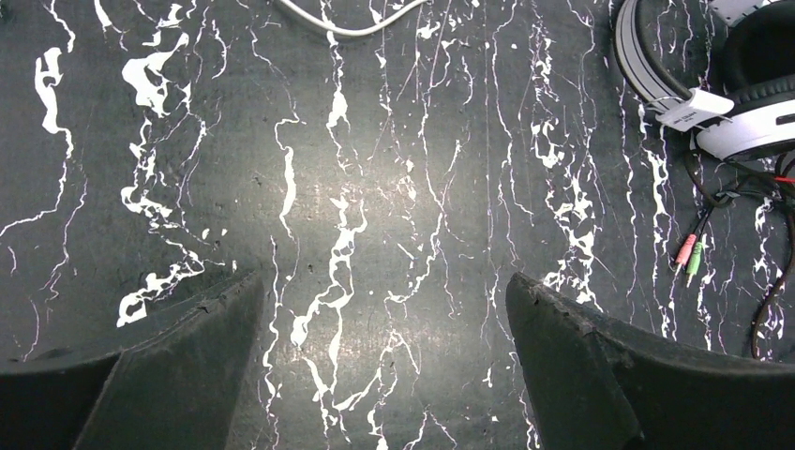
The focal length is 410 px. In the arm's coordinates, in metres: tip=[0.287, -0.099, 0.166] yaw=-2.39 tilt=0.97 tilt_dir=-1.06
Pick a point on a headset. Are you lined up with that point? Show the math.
Headset: pixel (741, 121)
Going straight down, the gripper lands at: (318, 264)
Gap right in the image ≈ 0.353 m
Gap up in the image ≈ 0.122 m
Image right, in the arm's axes = (cos(yaw), sin(yaw)) = (cos(-2.39), sin(-2.39)) = (-0.731, -0.683)
Image up, in the arm's axes = (-sin(yaw), cos(yaw)) = (0.683, -0.731)
Move = gap right × image right + gap up × image up = 0.353 × (-0.731, -0.683) + 0.122 × (0.683, -0.731) = (-0.175, -0.330) m
Goal = tip + move = (0.287, -0.099) + (-0.175, -0.330) = (0.112, -0.429) m
Distance to move = √((-0.175)² + (-0.330)²) = 0.374 m
Lined up (within 0.02 m)? 0.374 ≥ 0.02, so no
